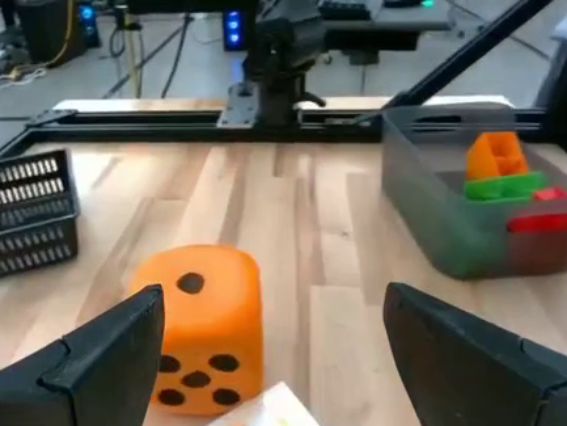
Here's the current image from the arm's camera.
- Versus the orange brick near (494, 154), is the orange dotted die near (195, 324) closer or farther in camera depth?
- closer
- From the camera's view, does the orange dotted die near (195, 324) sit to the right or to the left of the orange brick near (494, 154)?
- left
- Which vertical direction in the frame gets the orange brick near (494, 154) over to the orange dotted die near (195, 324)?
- down
